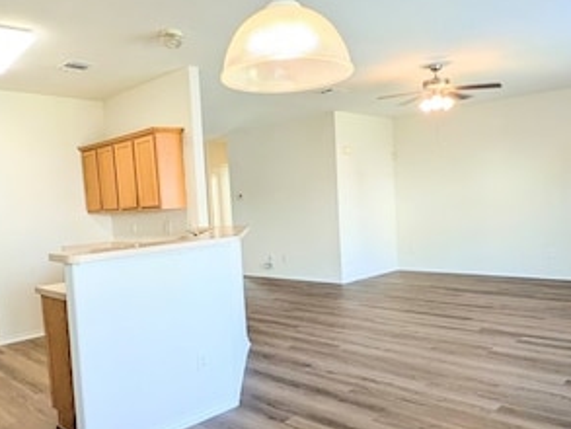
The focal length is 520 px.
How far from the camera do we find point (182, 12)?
3.77 meters

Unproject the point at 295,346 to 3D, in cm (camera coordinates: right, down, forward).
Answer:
(9, 126, 487)

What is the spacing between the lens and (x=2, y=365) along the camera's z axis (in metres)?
4.63

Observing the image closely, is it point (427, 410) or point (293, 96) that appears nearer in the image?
point (427, 410)

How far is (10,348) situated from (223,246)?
3118mm

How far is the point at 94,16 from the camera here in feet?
12.2

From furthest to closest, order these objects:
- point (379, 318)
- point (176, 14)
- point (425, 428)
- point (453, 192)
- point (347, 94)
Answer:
point (453, 192), point (347, 94), point (379, 318), point (176, 14), point (425, 428)

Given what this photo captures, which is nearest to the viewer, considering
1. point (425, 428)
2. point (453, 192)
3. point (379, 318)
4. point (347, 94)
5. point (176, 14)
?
point (425, 428)

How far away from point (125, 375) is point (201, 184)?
8.44 feet

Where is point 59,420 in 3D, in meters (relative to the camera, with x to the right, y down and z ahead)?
(-1.46, 1.33, 3.25)

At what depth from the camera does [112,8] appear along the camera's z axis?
3.61 metres

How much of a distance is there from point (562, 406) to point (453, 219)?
553cm

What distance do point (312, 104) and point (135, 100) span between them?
2.71m

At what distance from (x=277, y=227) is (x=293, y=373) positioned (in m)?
4.96

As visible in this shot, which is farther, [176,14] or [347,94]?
[347,94]

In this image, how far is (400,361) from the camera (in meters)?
4.26

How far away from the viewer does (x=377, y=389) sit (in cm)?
369

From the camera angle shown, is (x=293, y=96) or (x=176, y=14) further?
(x=293, y=96)

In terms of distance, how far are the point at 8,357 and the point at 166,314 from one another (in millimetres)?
2644

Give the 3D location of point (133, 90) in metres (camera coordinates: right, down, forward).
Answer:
(-1.71, -1.37, 5.83)

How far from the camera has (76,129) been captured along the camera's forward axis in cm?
615

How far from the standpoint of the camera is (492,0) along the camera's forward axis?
3927 millimetres

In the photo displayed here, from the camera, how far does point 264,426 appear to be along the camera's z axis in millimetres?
3196
